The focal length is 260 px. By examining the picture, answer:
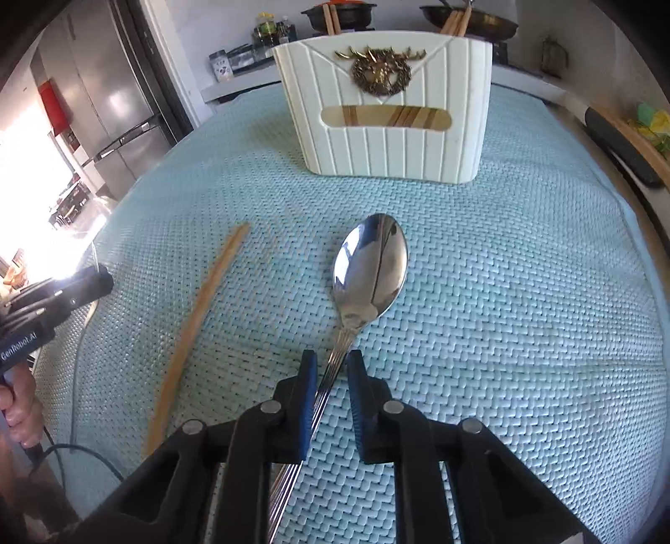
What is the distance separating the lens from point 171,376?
13.5cm

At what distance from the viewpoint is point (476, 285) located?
13.4 centimetres

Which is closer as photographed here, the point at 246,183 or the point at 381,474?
the point at 381,474

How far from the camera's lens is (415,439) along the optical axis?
0.062 meters

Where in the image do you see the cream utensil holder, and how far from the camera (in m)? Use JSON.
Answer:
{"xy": [383, 109], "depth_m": 0.144}

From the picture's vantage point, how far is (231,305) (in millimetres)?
157

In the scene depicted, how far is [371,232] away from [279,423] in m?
0.109

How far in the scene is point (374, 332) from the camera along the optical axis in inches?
5.19

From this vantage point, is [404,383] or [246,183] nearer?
[404,383]

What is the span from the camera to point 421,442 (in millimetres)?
60

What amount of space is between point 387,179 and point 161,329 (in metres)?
0.215

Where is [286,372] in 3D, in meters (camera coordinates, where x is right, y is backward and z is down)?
(-0.023, -0.126, 0.043)

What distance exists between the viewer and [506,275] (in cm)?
13.3

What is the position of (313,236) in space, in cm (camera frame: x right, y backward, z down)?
(-1.2, -17.4, -3.6)

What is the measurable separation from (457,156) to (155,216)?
321 millimetres

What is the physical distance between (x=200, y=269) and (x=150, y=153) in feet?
3.234

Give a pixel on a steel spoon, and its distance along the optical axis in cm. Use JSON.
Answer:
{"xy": [370, 268], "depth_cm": 13.5}

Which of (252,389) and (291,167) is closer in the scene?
(252,389)

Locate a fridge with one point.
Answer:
(112,104)

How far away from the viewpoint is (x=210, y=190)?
0.806 feet
